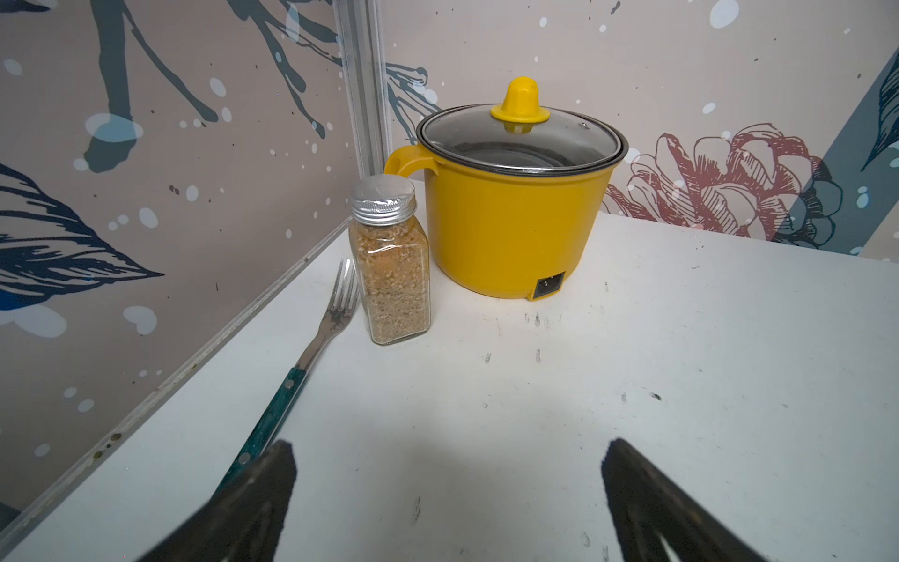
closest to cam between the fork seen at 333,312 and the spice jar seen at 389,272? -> spice jar
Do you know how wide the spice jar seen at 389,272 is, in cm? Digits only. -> 4.9
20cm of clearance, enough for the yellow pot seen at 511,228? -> yes
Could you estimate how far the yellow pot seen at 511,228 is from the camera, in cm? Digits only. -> 23.8
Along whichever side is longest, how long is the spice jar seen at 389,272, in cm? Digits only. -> 11.8
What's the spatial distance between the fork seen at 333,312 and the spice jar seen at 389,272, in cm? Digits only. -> 9.5
